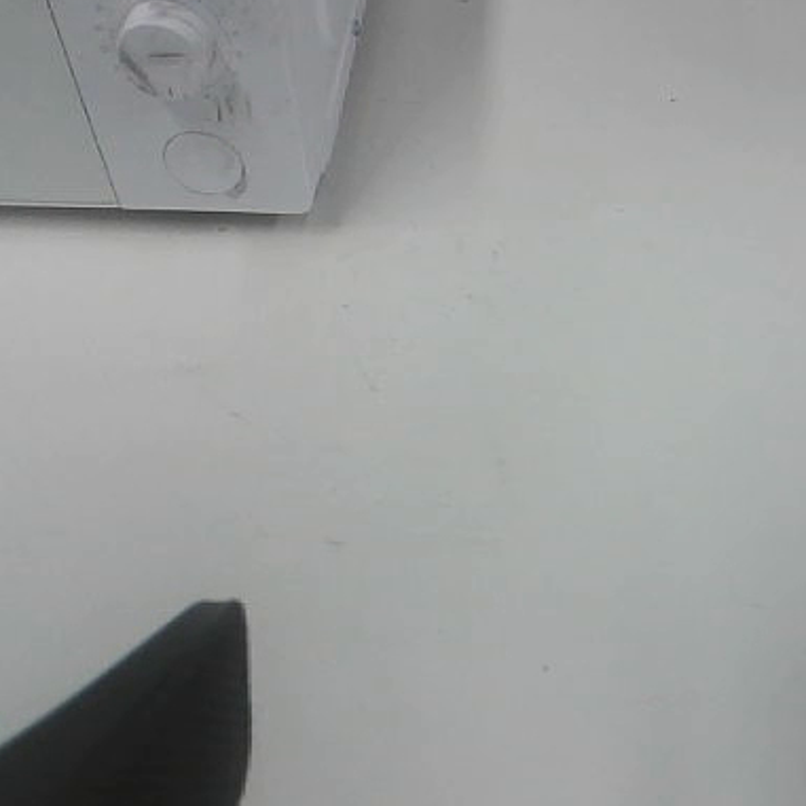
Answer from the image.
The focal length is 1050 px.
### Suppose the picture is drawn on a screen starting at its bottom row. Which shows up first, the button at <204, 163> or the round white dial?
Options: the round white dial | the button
the button

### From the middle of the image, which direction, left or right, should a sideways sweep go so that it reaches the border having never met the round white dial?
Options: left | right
right

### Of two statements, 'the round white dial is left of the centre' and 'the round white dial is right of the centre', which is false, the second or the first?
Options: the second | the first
the second

